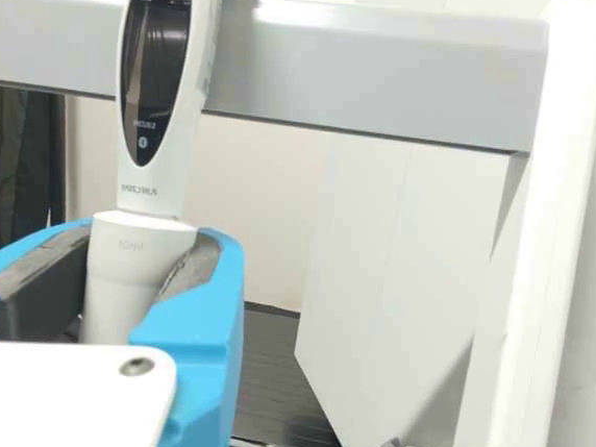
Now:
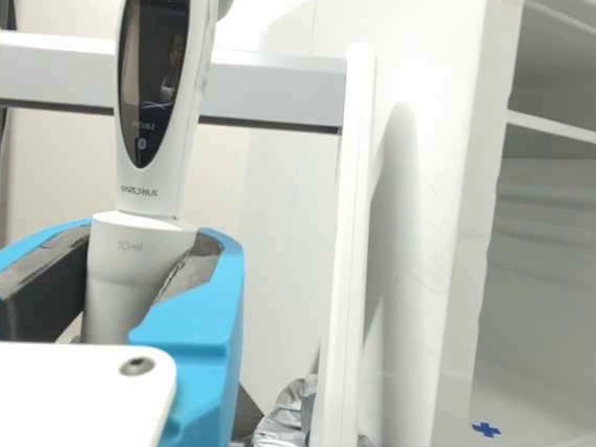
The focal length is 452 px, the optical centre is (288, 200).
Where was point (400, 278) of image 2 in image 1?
[584, 384]
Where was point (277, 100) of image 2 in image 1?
[414, 96]
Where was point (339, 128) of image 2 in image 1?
[519, 151]
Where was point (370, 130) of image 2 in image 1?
[587, 164]
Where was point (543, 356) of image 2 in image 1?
out of view
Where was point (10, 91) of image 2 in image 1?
[3, 71]
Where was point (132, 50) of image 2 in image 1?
moved
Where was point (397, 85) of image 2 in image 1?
out of view
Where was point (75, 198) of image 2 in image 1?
hidden
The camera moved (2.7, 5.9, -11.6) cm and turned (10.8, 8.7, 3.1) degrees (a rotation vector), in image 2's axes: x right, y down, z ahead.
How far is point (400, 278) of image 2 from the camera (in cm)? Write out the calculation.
In image 1: (584, 384)
Lens distortion: small
Corrected for the turn = (584, 384) rotated by (-10.8, -8.7, -3.1) degrees = (527, 455)
Disparity in y = 455 - 278 = 177 px
Pixels from centre = 455 - 200 = 255 px
Depth = (focal length × move down - pixels from centre × move ahead) / disparity = (452 × 5.9 - 255 × (-11.6)) / 177 = (2666.8 - (-2958)) / 177 = 5624.8 / 177 = 31.8 cm
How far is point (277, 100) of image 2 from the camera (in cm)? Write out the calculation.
In image 1: (414, 96)
Lens distortion: small
Corrected for the turn = (414, 96) rotated by (-10.8, -8.7, -3.1) degrees = (337, 180)
Disparity in y = 180 - 100 = 80 px
Pixels from centre = 180 - 200 = -20 px
Depth = (focal length × move down - pixels from centre × move ahead) / disparity = (452 × 5.9 - (-20) × (-11.6)) / 80 = (2666.8 - 232) / 80 = 2434.8 / 80 = 30.4 cm
